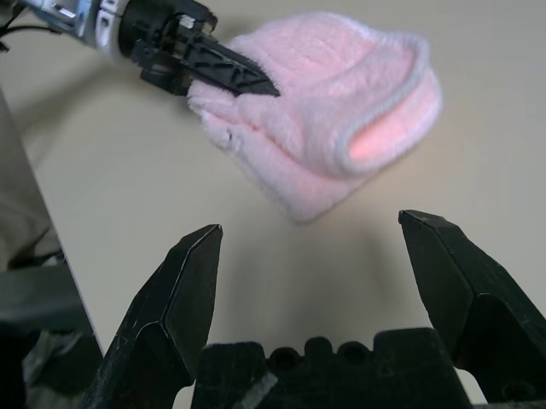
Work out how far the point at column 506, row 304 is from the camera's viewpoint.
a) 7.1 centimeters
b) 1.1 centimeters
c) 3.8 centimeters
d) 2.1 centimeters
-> a)
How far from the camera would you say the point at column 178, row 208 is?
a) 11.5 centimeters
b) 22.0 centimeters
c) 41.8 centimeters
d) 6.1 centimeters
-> b)
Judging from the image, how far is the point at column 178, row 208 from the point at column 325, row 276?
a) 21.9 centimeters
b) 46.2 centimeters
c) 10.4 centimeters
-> c)
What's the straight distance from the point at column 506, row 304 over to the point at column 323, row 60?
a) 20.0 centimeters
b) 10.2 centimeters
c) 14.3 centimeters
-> a)
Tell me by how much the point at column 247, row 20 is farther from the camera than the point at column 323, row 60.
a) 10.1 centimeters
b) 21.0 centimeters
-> a)
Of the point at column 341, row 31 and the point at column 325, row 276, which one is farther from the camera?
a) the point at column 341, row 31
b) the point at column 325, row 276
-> a)
